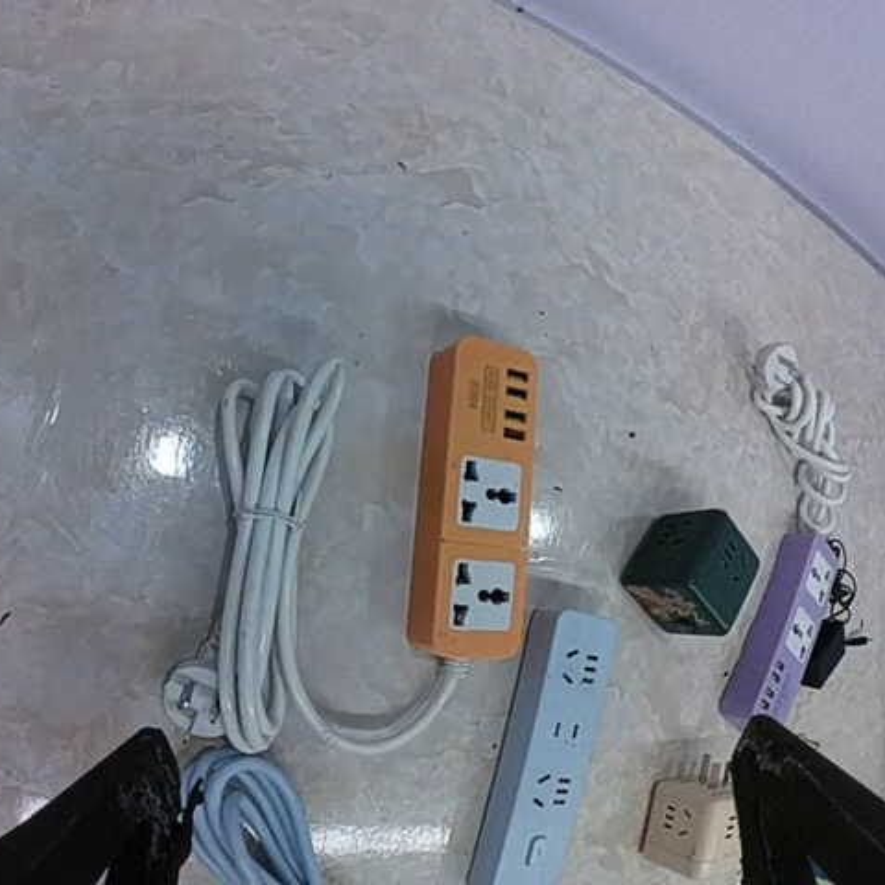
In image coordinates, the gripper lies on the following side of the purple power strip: left.
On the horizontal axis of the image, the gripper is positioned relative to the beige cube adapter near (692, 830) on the left.
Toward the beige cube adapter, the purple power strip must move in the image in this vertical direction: down.
